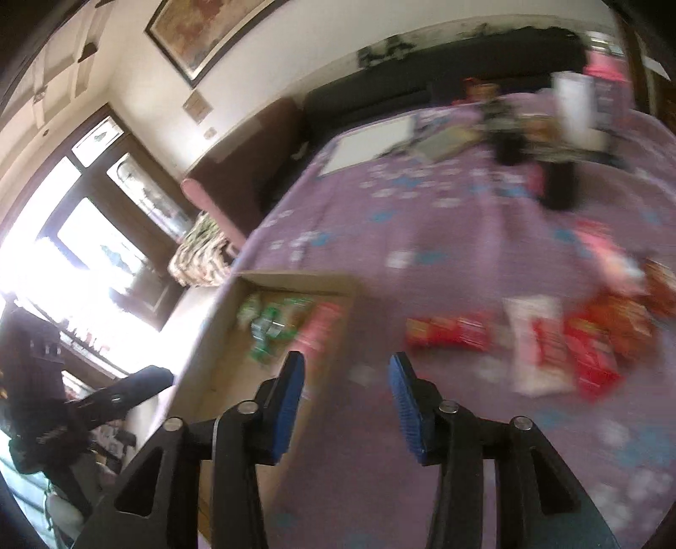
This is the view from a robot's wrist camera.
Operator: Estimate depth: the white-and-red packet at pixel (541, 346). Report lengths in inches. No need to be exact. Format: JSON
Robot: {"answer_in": 6}
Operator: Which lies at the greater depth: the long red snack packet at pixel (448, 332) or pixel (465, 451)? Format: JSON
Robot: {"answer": "long red snack packet at pixel (448, 332)"}
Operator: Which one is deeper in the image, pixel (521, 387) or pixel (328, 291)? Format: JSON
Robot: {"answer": "pixel (328, 291)"}
